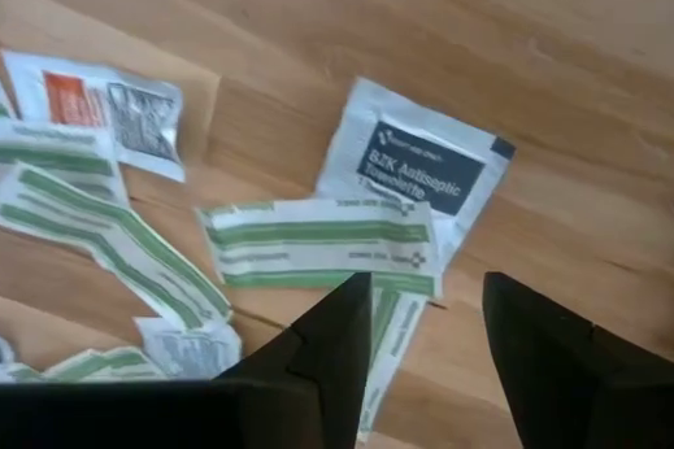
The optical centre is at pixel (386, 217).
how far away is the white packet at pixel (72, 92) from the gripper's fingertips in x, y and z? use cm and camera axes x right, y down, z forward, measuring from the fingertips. [-11.3, -5.8, 2.4]
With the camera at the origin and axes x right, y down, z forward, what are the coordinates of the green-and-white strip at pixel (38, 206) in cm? [-13.2, -0.4, 15.5]
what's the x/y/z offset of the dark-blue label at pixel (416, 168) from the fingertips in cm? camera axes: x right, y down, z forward [-0.4, -3.4, 2.2]
